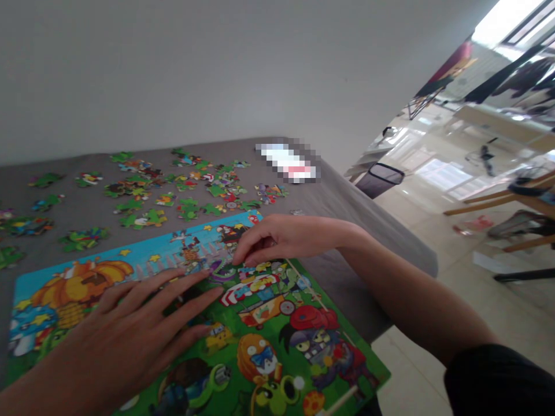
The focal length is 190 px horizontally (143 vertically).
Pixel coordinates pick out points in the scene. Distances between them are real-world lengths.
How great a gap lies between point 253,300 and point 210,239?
118mm

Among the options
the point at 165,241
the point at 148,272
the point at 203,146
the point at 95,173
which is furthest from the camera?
the point at 203,146

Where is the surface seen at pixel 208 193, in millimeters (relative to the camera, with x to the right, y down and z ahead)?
(-120, -33, 313)

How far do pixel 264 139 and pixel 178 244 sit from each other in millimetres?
377

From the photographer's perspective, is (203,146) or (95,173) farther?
(203,146)

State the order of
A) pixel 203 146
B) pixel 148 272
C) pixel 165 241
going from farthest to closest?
pixel 203 146, pixel 165 241, pixel 148 272

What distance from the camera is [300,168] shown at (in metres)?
0.391

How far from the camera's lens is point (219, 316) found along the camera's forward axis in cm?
19.9

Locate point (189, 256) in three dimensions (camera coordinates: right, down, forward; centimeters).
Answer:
(-11.7, 8.6, 23.4)

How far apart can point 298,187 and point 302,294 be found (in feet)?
0.803

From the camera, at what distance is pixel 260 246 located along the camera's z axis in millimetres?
237

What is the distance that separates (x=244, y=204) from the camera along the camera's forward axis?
0.319 m

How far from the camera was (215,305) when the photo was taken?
0.207 meters

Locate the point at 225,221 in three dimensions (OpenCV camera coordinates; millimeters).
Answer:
(-84, 28, 289)

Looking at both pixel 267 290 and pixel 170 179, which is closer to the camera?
pixel 267 290

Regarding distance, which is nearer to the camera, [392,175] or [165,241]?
[165,241]

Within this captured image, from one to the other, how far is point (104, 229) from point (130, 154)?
0.653ft

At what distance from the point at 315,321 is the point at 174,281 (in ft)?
0.561

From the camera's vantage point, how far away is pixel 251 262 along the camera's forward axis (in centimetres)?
21.6

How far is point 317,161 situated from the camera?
42.8 centimetres

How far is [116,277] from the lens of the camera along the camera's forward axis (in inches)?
7.82

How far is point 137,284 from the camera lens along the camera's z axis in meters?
0.160

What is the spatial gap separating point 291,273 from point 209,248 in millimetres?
122
